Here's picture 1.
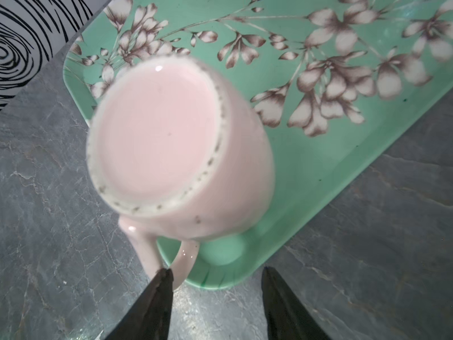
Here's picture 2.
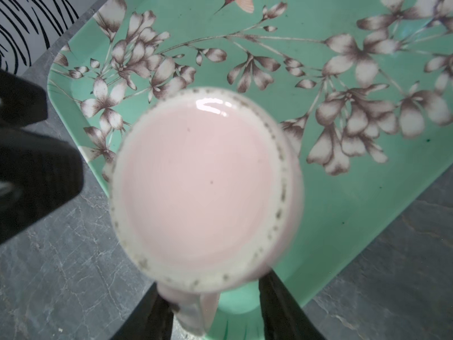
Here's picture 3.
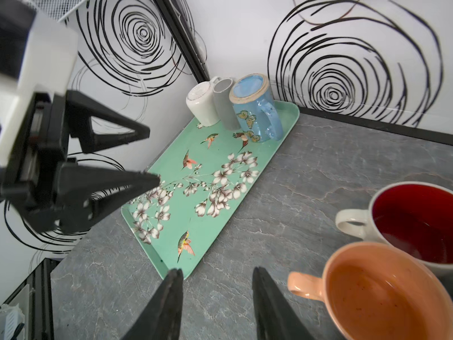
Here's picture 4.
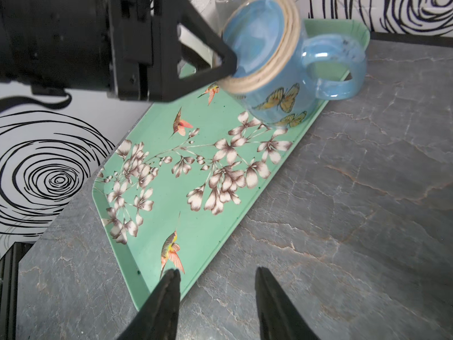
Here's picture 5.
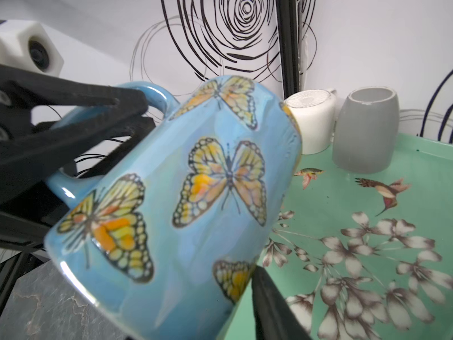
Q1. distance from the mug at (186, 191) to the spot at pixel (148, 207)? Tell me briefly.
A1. Somewhere around 14 millimeters.

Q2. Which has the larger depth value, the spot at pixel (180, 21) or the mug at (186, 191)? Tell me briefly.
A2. The spot at pixel (180, 21) sits farther back.

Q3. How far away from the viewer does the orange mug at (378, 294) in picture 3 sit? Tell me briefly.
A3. That's 236 millimeters.

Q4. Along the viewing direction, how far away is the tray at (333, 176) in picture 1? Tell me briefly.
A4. Roughly 138 millimeters.

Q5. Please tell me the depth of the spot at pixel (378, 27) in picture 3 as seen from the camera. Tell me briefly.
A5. The depth is 297 millimeters.

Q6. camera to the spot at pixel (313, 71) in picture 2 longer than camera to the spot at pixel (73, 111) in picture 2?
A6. no

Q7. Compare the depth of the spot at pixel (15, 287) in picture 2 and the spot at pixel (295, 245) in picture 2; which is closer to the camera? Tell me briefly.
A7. the spot at pixel (295, 245) in picture 2

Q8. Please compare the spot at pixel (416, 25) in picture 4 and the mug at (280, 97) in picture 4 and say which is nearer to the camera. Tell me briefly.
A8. Going with the mug at (280, 97) in picture 4.

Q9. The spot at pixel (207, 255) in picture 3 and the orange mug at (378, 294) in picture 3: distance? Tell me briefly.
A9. Around 247 millimeters.

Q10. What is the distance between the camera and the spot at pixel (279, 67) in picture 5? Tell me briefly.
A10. 488 millimeters or so.

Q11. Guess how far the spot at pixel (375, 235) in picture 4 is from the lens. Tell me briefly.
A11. Somewhere near 178 millimeters.

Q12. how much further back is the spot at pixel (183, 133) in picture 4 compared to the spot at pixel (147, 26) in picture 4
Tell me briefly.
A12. Estimated 230 millimeters.

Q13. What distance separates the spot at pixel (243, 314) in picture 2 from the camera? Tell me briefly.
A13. Close to 136 millimeters.

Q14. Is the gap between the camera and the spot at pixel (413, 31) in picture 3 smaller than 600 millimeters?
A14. yes

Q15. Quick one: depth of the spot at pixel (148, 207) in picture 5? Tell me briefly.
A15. Depth: 63 millimeters.

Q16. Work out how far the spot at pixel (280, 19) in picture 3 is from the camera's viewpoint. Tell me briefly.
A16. Its depth is about 383 millimeters.

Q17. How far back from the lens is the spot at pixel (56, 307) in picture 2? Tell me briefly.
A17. The camera is 163 millimeters from the spot at pixel (56, 307) in picture 2.

